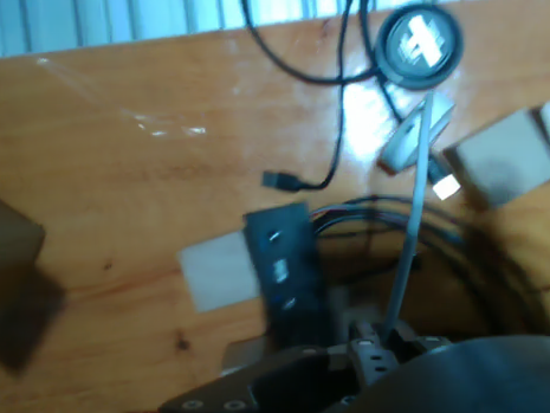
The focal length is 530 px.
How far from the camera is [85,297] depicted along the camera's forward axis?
442mm

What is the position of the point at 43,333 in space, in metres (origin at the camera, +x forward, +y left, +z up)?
(0.448, 0.192, -0.105)

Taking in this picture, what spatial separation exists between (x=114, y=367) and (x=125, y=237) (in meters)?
0.11

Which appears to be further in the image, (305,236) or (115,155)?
(115,155)

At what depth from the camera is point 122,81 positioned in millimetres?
425

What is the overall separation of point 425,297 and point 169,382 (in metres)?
0.22

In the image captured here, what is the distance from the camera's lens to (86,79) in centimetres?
42.9

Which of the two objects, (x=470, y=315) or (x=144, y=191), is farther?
(x=144, y=191)

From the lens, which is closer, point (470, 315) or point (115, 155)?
point (470, 315)

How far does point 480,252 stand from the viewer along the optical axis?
1.307 feet

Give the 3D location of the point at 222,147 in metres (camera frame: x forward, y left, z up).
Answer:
(0.419, 0.041, 0.046)

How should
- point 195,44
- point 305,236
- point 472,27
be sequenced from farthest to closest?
1. point 195,44
2. point 472,27
3. point 305,236

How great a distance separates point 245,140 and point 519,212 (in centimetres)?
21.3

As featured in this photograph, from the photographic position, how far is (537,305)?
15.55 inches

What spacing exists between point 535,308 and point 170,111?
0.32 meters

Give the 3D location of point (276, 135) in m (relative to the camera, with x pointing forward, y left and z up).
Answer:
(0.413, -0.001, 0.055)

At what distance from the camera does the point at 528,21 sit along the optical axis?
0.38 meters

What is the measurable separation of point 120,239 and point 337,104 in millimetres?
203

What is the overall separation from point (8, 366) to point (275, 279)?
0.871 ft

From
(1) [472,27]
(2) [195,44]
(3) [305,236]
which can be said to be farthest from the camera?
(2) [195,44]

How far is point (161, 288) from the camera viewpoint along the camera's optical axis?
433 millimetres

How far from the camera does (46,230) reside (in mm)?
442

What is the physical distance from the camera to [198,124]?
0.42m
